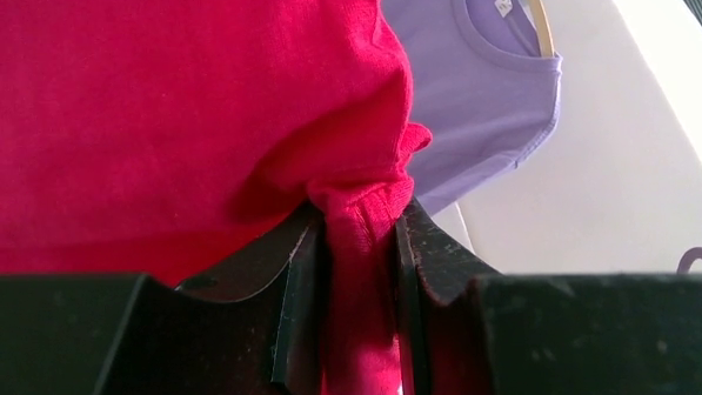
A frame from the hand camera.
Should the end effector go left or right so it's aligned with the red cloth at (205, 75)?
Left.

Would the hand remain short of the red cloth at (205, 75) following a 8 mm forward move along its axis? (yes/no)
Yes.

